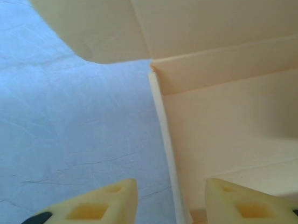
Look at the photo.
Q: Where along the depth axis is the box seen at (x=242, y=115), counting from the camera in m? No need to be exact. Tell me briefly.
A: Somewhere near 0.17 metres.
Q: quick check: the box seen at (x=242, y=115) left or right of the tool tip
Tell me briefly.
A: Right, as far as I can tell.
